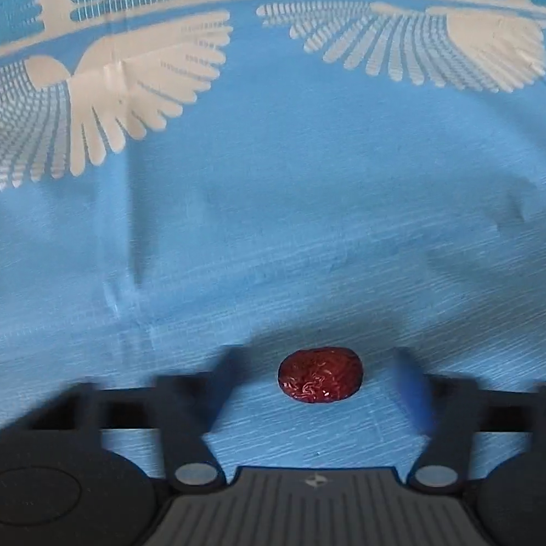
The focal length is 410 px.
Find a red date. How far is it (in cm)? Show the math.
Position in the image: (320, 377)
Edges: (277, 375), (363, 375)
Size in the image = 363 − 277 = 86 px
True size ≈ 3.2 cm
Distance from the camera = focal length × true size ÷ size in the image = 410 × 3.2 ÷ 86 = 15.3 cm
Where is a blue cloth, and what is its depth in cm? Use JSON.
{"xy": [331, 220], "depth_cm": 19.3}
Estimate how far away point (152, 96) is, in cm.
23.6
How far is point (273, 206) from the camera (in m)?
0.196
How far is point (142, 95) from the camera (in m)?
0.237
